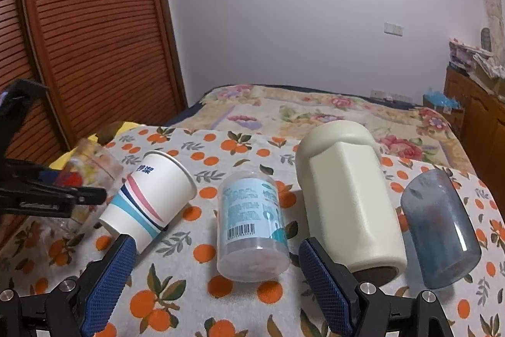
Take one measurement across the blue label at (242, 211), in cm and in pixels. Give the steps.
Real span ≈ 4.7 cm
Endpoints: (221, 211), (281, 212)
Apparent span = √((281 − 221)² + (212 − 211)²) = 60 px
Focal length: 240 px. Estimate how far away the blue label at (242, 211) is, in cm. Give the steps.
Distance = focal length × real span ÷ apparent span = 240 × 4.7 ÷ 60 = 18.8 cm
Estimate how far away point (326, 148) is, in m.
0.183
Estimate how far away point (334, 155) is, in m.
0.173
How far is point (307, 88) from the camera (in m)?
1.260
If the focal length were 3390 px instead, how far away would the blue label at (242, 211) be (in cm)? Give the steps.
Distance = focal length × real span ÷ apparent span = 3390 × 4.7 ÷ 60 = 265.6 cm
